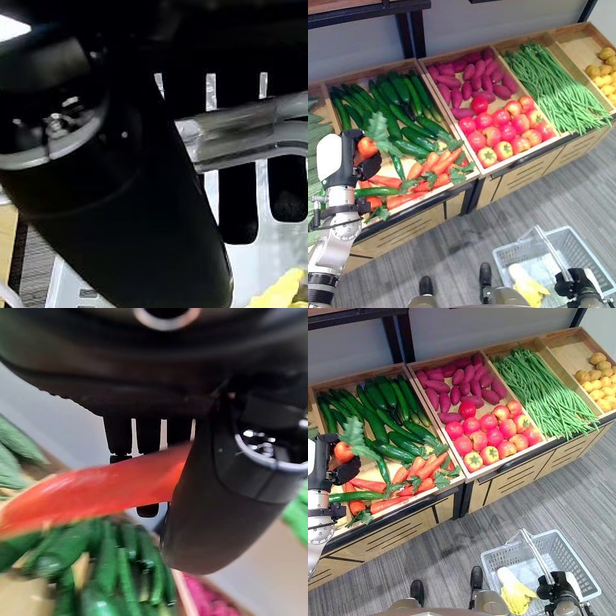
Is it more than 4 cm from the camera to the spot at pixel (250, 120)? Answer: Yes
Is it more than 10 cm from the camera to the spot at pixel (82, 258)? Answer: No
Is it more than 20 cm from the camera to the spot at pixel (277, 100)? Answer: No
